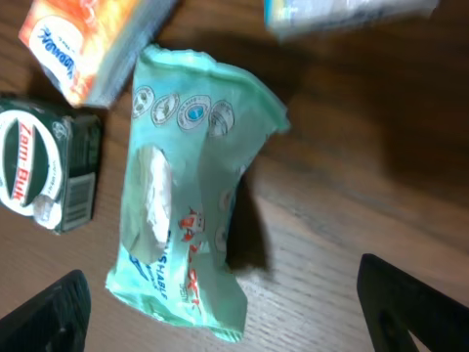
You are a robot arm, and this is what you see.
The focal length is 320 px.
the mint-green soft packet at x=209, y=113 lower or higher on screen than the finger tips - higher
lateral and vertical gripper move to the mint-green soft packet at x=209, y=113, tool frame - left by 0.1 in; up by 1.8 in
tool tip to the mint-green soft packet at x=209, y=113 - 2.3 in
